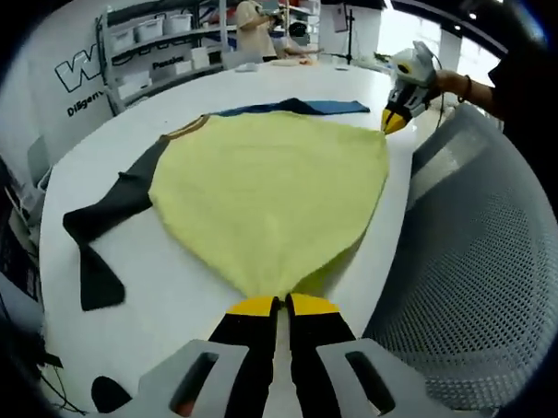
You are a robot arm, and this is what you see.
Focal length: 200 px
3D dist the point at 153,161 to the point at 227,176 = 17 cm
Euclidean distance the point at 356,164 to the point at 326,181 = 7 cm
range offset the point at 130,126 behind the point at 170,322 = 34 cm
